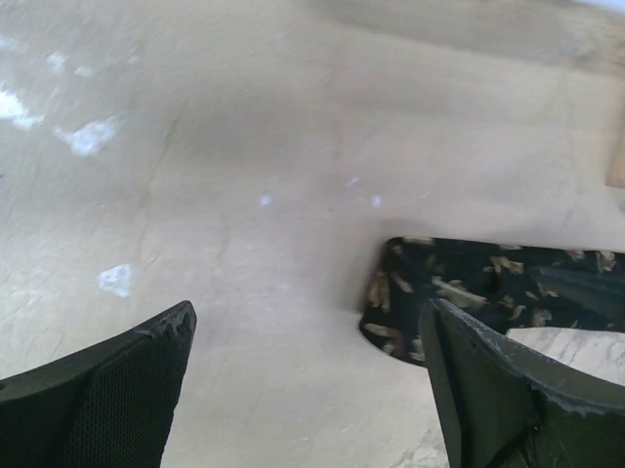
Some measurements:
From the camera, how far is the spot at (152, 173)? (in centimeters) ~20.8 cm
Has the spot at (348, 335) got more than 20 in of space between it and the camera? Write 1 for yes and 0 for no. 0
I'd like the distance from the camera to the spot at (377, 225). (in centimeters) ~26.5 cm
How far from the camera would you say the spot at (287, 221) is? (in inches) ~9.5 in
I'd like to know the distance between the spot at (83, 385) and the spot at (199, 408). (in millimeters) ~182 mm
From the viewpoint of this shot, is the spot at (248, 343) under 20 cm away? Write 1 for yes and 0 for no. 0
